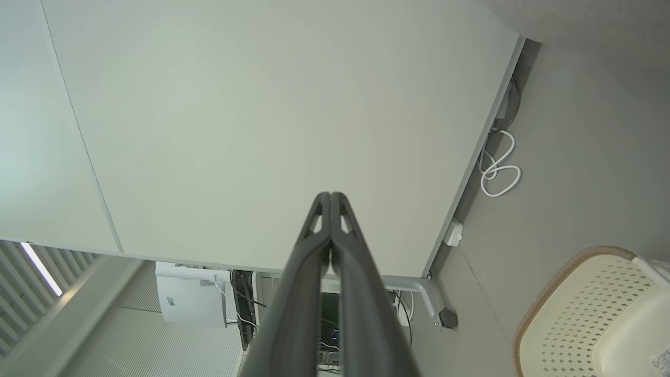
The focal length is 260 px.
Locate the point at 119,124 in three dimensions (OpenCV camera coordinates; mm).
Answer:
(-584, -166, 678)

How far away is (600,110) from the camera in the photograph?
17.85 inches

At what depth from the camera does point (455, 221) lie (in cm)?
90.1

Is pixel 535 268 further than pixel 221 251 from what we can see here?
No

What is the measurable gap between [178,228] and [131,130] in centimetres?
35.3

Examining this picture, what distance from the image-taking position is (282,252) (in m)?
0.929

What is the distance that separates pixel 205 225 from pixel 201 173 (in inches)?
8.23

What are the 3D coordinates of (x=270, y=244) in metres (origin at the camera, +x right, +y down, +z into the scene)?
(-0.224, 0.211, 0.913)

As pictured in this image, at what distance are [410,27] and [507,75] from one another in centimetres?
28.1

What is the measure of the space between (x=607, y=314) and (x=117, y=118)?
112.7 cm

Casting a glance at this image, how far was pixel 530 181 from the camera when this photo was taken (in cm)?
61.2

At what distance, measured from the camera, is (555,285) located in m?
0.355

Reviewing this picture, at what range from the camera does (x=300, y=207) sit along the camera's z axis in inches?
32.65

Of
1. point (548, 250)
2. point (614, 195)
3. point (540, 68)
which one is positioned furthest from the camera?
point (540, 68)

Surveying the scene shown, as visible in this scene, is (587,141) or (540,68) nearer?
(587,141)

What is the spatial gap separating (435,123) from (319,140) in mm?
320

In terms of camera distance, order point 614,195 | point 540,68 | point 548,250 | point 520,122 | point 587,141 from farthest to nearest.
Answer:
point 520,122, point 540,68, point 548,250, point 587,141, point 614,195

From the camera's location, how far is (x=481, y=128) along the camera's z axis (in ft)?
2.284

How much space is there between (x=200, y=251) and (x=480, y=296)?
951 mm

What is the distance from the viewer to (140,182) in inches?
30.29

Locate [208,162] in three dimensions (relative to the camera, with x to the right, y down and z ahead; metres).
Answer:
(-0.364, -0.069, 0.742)

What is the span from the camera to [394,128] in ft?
2.283

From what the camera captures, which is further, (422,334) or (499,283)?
(422,334)
